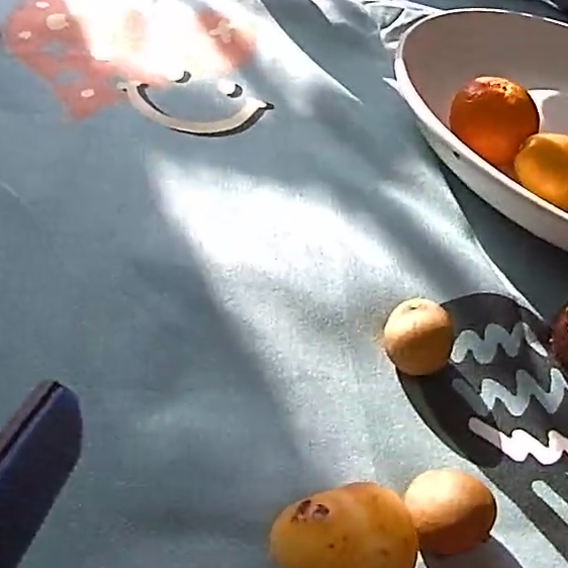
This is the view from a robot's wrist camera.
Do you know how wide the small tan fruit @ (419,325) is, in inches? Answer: 1.0
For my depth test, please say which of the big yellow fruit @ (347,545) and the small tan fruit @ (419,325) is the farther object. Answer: small tan fruit
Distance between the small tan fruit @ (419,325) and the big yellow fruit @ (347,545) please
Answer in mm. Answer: 88
